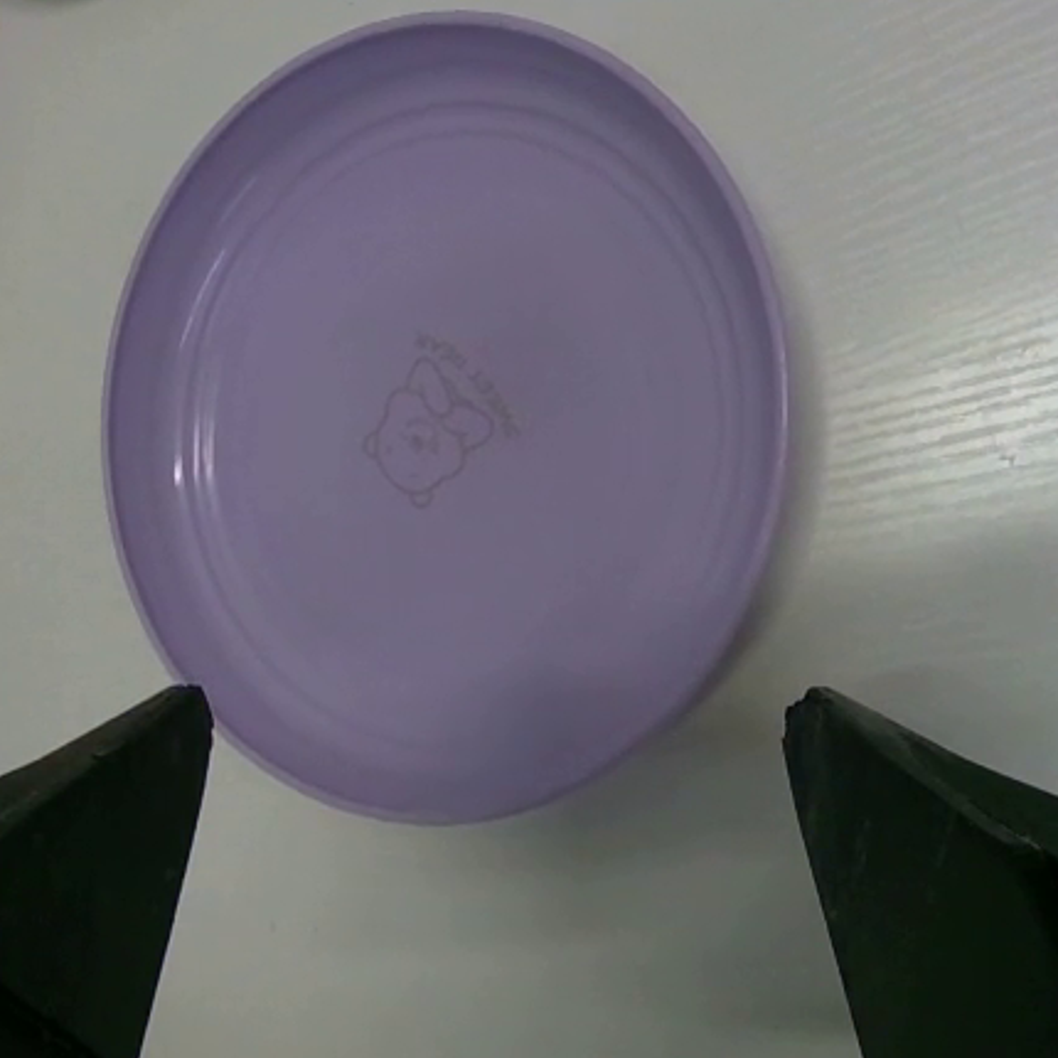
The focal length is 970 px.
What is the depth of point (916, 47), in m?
0.20
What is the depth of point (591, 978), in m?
0.25
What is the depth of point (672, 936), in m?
0.24
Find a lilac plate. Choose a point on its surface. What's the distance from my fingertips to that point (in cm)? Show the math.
Where the fingertips would meet: pixel (494, 706), depth ≈ 14.9 cm
Lilac plate: pixel (449, 380), depth ≈ 25.7 cm
Forward = object depth − fingertip depth = 25.7 − 14.9 = 10.8 cm
Right of the fingertips ≈ -1.4 cm
Down from the fingertips ≈ -7.1 cm
Distance = √(forward² + right² + down²) = √(10.8² + (-1.4)² + (-7.1)²) = 13.0 cm
